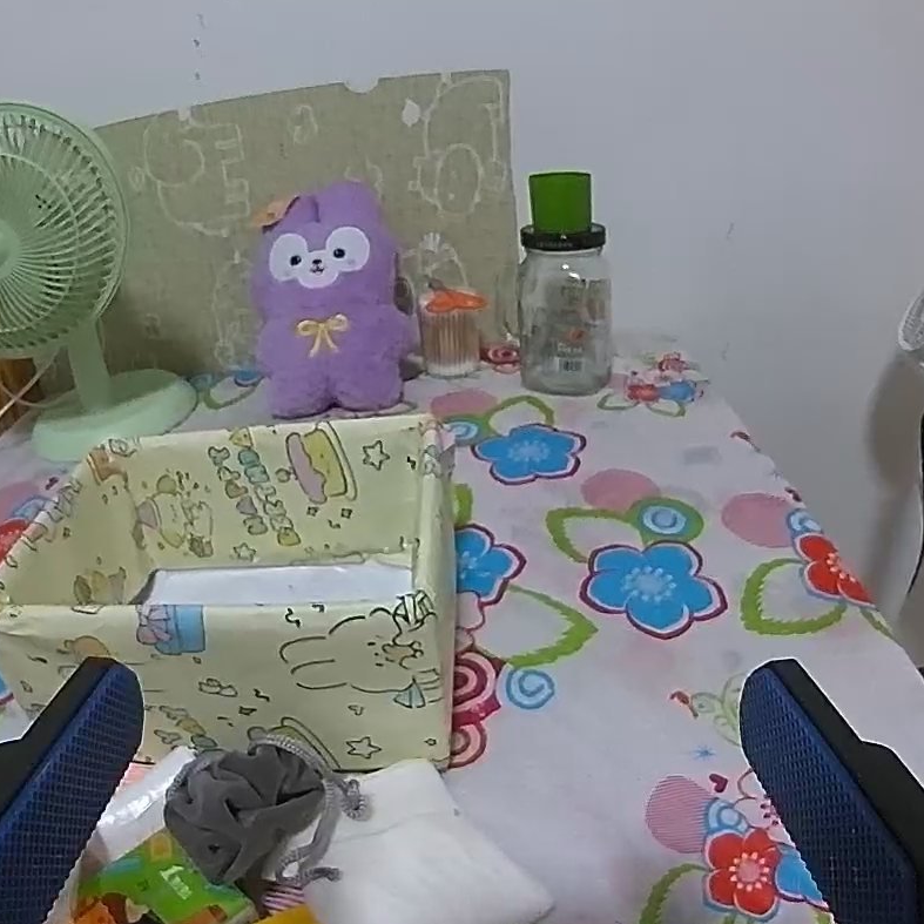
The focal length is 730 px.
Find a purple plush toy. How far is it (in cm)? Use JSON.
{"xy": [329, 302], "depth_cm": 60.3}
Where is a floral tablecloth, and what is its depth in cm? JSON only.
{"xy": [681, 501], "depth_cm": 45.6}
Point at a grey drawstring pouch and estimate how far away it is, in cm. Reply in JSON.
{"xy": [247, 807], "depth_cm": 21.7}
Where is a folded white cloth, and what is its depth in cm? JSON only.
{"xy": [434, 871], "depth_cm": 22.0}
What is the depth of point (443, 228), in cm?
69.1
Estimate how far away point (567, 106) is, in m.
0.633
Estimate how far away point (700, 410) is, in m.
0.570
